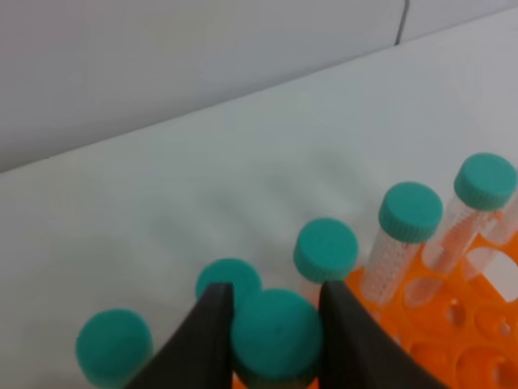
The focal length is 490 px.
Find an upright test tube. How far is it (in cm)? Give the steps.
Position in the image: (274, 341)
Edge pixels: (231, 339), (323, 339)
Span in the image = 323 - 231 = 92 px
Real span ≈ 2.0 cm
Depth = focal length × real span / span in the image = 490 × 2.0 / 92 = 10.7 cm
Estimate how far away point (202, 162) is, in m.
0.334
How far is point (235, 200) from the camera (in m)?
0.316
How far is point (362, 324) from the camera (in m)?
0.097
